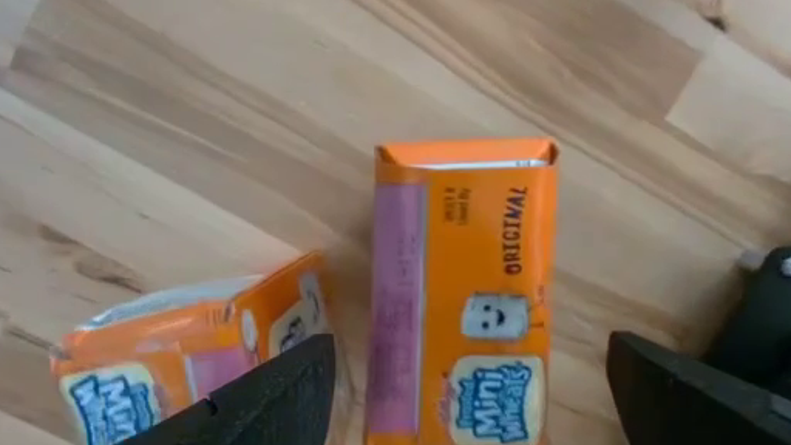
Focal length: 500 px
Query: What is the depth gap between the gripper fingertips and the orange cereal box at <467, 190>, along the approach direction only? Answer in a sentence.
Result: The along-axis distance from the fingertips to the orange cereal box at <467, 190> works out to 0.5 cm.
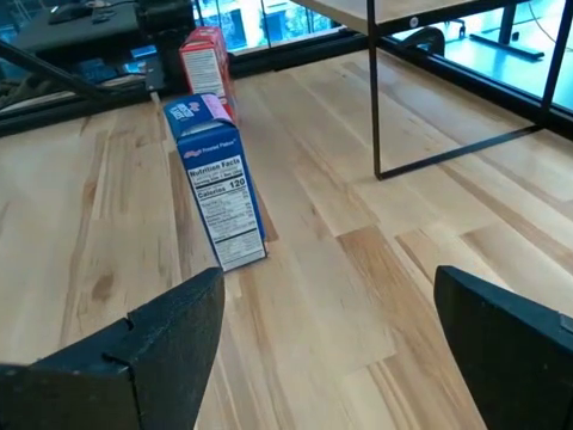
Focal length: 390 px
Query: What is the depth gap between the gripper fingertips and the orange box at <203, 54>, along the approach direction only? Answer in a sentence.
Result: The along-axis distance from the fingertips to the orange box at <203, 54> works out to 37.5 cm.
